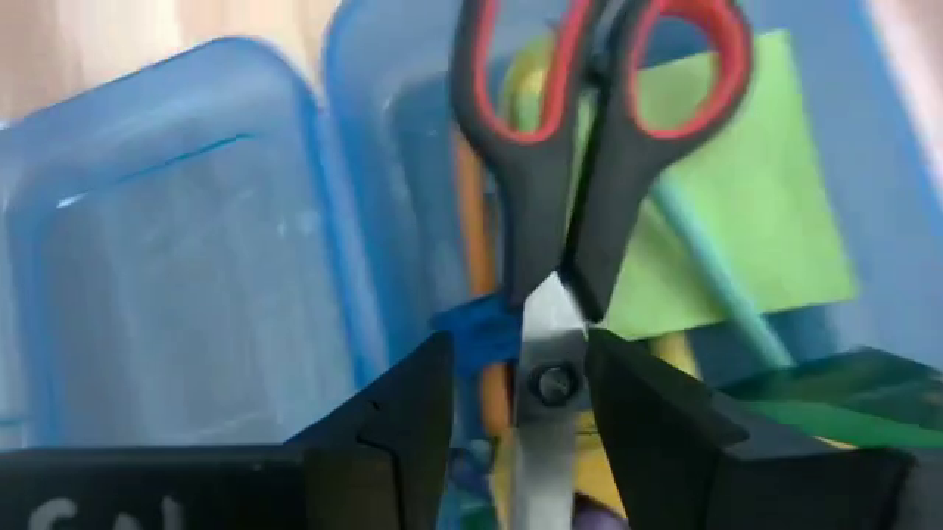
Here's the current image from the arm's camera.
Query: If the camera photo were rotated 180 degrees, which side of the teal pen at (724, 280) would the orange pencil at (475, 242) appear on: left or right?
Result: right
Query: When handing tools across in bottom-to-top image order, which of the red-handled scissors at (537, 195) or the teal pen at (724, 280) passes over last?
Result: the red-handled scissors
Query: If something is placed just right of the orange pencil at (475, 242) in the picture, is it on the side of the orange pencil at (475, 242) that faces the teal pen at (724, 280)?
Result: yes
